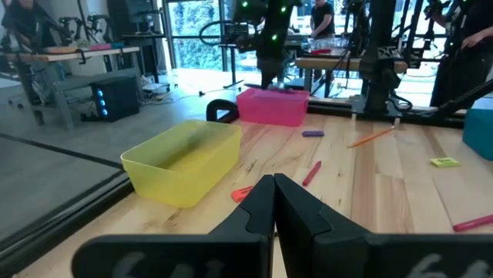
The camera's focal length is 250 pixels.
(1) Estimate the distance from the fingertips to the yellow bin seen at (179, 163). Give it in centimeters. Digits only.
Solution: 39.3
